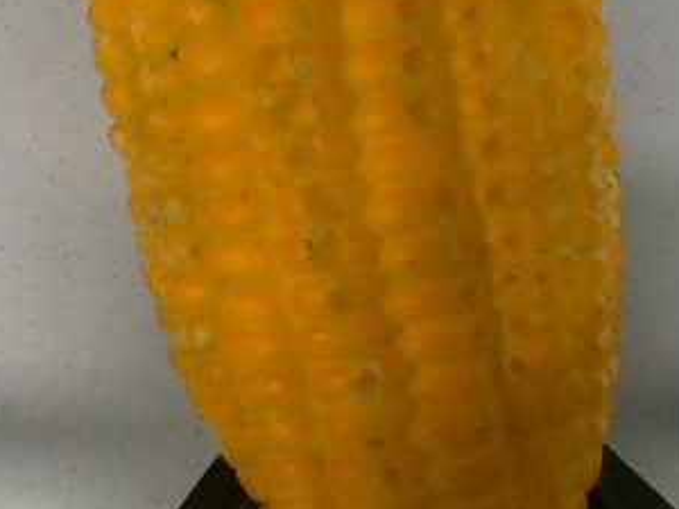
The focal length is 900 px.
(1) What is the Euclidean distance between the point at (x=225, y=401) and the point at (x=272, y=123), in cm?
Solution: 2.5 centimeters.
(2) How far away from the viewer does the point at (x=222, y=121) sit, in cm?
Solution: 6.8 centimeters.
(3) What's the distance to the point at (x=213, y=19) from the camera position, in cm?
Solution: 6.7 centimeters.
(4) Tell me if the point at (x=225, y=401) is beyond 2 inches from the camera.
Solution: Yes.
